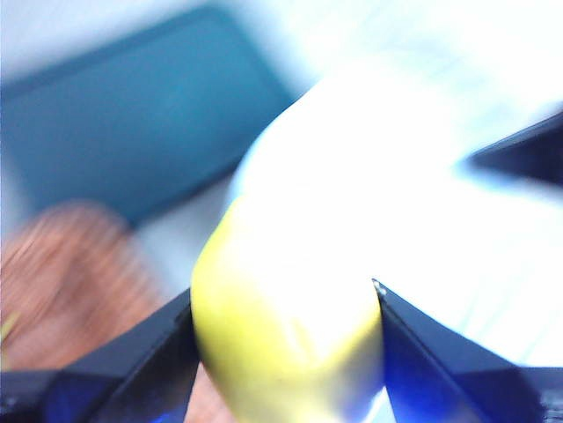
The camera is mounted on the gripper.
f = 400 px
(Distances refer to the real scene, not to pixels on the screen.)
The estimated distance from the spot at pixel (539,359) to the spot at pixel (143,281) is 38.6cm.
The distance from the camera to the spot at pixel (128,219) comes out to 32.3cm.
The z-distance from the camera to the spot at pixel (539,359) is 40.1cm.
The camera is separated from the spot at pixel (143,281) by 26.4cm.
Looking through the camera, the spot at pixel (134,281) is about 26.3cm away.
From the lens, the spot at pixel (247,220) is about 10.5cm away.
